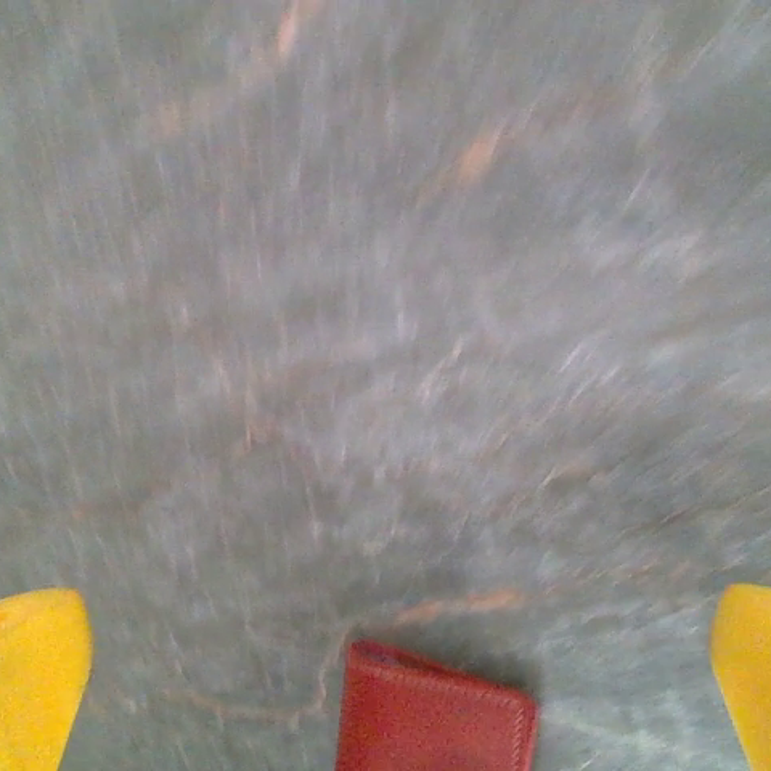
### how far is the red card holder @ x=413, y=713 away from the gripper tips
I need it in cm. Roughly is fine. Reply in plain English.
The distance separating the red card holder from the fingertips is 17 centimeters.

